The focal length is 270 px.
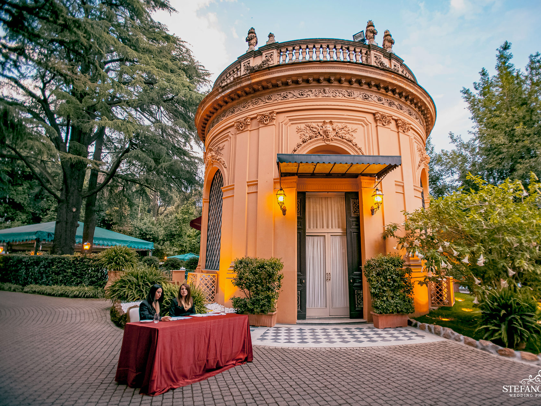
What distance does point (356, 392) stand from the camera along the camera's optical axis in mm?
3678

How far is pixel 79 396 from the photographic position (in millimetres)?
3645

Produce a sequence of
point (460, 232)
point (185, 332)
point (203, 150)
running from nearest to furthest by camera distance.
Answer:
point (185, 332)
point (460, 232)
point (203, 150)

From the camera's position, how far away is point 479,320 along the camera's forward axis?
20.1 feet

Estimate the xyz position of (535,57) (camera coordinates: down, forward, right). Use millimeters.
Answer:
(-8560, 14868, 15525)

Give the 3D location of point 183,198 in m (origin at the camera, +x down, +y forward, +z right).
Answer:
(-0.31, 17.44, -5.49)

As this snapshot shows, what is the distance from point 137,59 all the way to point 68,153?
5.89m

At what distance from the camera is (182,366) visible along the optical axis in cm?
407

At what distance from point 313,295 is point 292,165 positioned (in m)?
4.16

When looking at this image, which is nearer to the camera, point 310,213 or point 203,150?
point 310,213

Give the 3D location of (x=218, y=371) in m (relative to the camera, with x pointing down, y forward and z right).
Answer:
(2.76, 4.44, -0.84)

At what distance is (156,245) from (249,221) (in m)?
20.8

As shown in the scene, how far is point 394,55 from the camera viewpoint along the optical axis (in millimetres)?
9826

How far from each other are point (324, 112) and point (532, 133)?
12479 millimetres

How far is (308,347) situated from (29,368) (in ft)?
16.1

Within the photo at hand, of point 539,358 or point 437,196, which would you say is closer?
point 539,358

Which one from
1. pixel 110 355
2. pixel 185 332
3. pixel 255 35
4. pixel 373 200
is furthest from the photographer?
pixel 255 35

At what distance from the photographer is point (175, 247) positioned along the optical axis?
27.3m

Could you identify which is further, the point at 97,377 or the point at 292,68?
the point at 292,68

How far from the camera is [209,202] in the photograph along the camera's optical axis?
12.1 meters

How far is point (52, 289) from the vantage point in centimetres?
1329

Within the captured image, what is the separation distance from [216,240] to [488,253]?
8.75 metres

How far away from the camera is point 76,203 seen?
14897 millimetres
